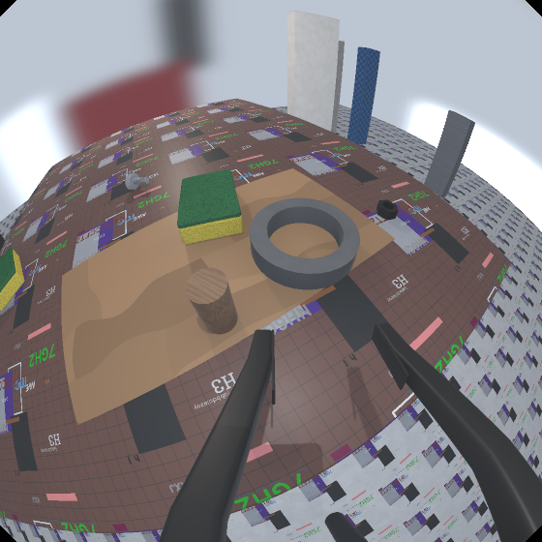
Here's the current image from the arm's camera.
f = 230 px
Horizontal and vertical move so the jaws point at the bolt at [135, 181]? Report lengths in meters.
0.256 left, 0.094 up
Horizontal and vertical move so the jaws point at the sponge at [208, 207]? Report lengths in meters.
0.094 left, 0.047 up
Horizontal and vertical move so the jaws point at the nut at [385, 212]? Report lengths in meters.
0.119 right, 0.044 up
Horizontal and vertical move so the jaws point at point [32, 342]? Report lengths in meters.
0.313 left, 0.069 down
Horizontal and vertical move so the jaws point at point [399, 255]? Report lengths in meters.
0.117 right, 0.001 up
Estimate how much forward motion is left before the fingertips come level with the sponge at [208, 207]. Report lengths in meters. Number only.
0.157
